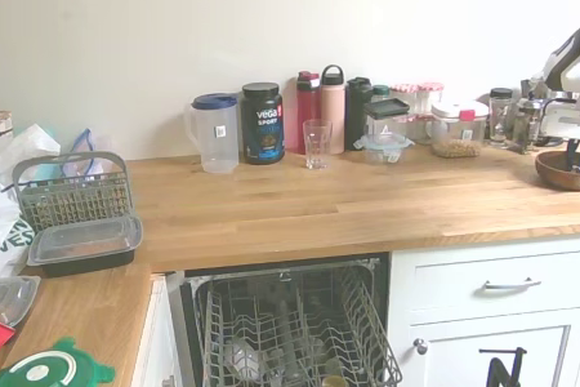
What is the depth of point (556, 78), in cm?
114.6
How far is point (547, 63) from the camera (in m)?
1.17
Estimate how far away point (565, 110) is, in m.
1.26
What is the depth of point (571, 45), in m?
1.05
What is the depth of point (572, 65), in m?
1.07
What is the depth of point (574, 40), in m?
1.04
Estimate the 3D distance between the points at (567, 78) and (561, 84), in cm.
2.2
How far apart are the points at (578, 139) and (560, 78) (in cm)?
22.9
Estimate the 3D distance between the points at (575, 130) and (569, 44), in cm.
30.1
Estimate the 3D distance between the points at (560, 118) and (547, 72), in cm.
16.4
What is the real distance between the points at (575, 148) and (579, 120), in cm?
7.5
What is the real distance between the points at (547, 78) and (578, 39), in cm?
16.7
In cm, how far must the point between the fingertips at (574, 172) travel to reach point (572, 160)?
3.8
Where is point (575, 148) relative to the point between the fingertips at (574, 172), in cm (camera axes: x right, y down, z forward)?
-1.6, -5.8, -3.1
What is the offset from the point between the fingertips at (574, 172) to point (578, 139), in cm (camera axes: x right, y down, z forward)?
-1.5, -8.0, -4.0
